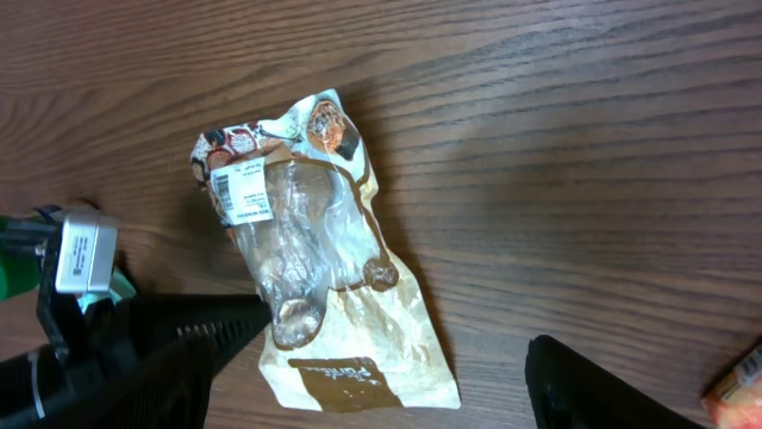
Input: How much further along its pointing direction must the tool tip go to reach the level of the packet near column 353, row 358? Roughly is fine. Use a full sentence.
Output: The axial distance from the jaws to the packet near column 353, row 358 is 12 centimetres.
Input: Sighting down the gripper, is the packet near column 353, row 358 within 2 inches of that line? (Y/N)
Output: N.
